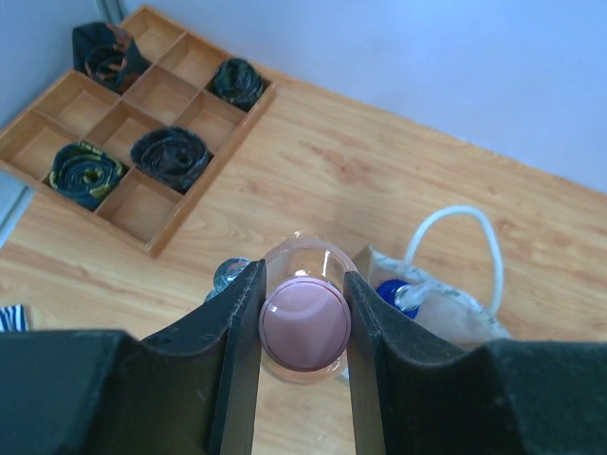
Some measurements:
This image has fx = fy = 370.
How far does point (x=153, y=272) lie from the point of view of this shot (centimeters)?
about 52.3 cm
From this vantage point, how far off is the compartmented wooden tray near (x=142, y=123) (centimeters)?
about 57.9 cm
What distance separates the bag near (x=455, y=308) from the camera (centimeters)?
about 46.8 cm
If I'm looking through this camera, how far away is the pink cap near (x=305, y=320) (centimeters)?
about 11.8 cm
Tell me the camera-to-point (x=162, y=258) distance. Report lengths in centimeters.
about 53.2 cm
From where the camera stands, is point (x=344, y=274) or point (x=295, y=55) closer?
point (x=344, y=274)
